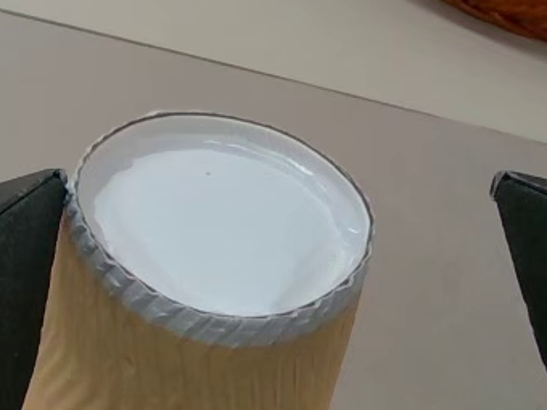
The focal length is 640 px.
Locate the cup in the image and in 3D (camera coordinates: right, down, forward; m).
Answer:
[208, 344], at (-0.010, 0.021, 0.096)

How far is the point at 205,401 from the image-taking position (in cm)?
10.2

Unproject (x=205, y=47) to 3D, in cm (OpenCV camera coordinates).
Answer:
(-3.7, -8.5, 33.7)

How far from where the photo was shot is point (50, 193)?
3.79 inches

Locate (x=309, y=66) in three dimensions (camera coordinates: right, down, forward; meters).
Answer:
(0.019, -0.076, 0.347)

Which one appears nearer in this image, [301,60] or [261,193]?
[261,193]

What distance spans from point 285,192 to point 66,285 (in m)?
0.043

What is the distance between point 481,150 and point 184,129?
0.745 ft

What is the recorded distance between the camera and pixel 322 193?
12.2 centimetres

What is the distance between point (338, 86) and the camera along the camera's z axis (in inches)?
13.20

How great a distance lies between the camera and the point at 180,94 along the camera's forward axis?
0.962 ft

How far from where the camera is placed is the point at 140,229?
0.104 metres

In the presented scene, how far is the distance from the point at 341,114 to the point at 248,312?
227 millimetres

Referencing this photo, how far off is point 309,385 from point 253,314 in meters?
0.022

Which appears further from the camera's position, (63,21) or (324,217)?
(63,21)

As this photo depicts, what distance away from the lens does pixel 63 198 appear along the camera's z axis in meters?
0.103

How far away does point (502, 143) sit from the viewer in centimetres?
32.5

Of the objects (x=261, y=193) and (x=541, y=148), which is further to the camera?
(x=541, y=148)
